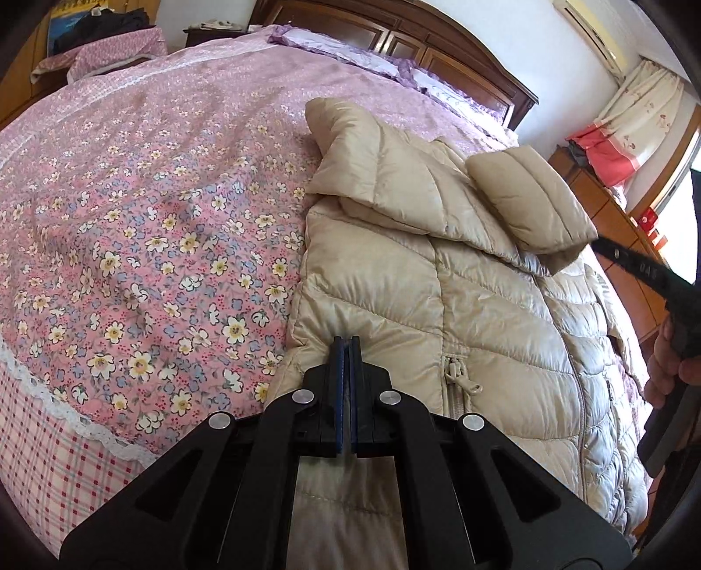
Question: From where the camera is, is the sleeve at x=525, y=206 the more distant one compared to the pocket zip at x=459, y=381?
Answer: Yes.

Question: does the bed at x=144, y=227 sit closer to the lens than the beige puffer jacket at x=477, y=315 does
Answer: Yes.

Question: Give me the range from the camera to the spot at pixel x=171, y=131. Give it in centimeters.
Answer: 16.5

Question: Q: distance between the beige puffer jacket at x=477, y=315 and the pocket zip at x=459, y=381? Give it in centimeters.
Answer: 4.4

